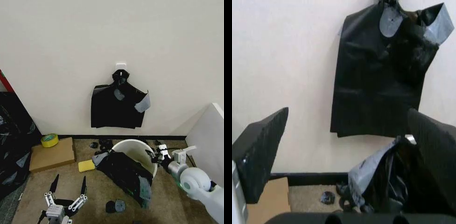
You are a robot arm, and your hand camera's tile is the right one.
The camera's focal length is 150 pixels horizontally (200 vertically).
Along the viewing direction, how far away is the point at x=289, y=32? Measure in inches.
Approx. 19.7 inches.
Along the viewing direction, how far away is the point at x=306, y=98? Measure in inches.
Approx. 22.5 inches.
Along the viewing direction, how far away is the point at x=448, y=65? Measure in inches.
Approx. 24.2 inches.
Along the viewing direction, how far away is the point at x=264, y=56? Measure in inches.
Approx. 20.0 inches.
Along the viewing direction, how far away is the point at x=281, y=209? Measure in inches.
Approx. 20.3 inches.
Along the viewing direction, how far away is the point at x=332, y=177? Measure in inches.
Approx. 27.4 inches.
